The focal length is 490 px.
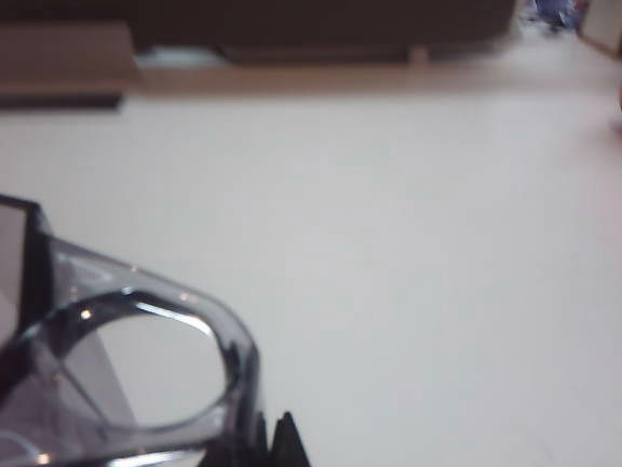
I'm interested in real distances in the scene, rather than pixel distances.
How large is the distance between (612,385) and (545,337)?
33mm

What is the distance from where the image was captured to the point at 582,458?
0.613ft

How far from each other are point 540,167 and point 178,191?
0.272 meters

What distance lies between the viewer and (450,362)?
0.736 feet

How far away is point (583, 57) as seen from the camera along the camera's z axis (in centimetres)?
62.3

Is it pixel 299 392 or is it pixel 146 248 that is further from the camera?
pixel 146 248

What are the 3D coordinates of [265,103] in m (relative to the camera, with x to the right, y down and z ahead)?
(-0.046, -0.129, 0.489)

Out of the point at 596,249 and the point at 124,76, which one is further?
the point at 124,76

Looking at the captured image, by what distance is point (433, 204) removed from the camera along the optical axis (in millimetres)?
335

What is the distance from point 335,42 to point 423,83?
0.358ft

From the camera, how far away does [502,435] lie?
195mm

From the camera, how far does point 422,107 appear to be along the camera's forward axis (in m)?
0.480

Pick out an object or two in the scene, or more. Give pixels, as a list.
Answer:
- water cup [120,362]

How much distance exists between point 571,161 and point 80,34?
477 mm

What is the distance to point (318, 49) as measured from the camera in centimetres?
55.9

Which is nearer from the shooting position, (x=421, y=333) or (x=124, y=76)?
(x=421, y=333)

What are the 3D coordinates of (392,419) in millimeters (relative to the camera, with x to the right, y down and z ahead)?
(33, 76, 200)

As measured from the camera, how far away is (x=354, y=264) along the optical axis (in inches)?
11.09
